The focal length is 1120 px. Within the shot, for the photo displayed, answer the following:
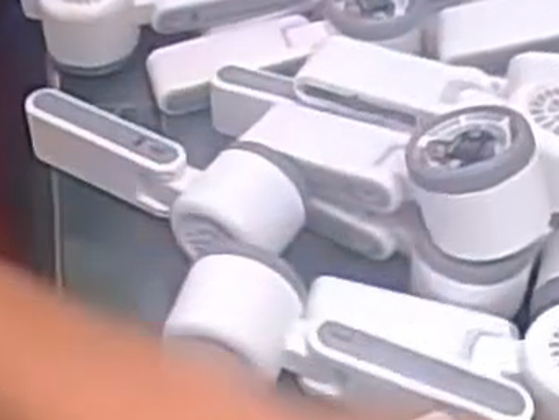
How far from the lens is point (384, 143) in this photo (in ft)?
1.86

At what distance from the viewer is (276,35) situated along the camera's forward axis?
25.80 inches

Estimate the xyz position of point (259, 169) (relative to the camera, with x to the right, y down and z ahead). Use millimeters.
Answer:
(-10, -20, 559)

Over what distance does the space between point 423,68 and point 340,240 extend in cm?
10.0

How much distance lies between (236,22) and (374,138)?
0.14 metres

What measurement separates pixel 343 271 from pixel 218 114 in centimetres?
12.7

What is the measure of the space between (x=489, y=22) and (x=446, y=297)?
7.16 inches

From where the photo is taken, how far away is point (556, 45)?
0.61m

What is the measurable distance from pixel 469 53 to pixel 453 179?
16.0 centimetres

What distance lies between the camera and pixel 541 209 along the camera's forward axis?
1.811 ft

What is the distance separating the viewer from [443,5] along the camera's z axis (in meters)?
0.65

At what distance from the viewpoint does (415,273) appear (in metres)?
0.56

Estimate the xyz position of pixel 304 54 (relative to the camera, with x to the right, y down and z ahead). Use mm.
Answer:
(14, -89, 637)

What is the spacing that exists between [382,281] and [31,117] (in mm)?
209

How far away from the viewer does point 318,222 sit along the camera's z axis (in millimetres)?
580

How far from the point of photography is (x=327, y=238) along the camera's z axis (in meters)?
0.58

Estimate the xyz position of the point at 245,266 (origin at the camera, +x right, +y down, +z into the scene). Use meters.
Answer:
(-0.017, 0.026, 0.531)

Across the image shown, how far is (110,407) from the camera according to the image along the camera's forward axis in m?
0.33
